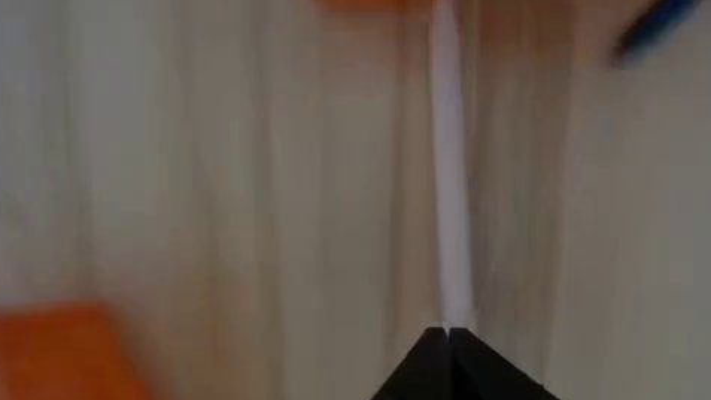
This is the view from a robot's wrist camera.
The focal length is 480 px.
Q1. If this image were rotated a full 360 degrees, on which side of the dark blue pen at (661, 20) would the pale white stick at (444, 33) be, left or right?
A1. Left

Q2. In the camera's view, which way would the dark blue pen at (661, 20) need to slide to line up with the pale white stick at (444, 33): right or left?
A2. Left

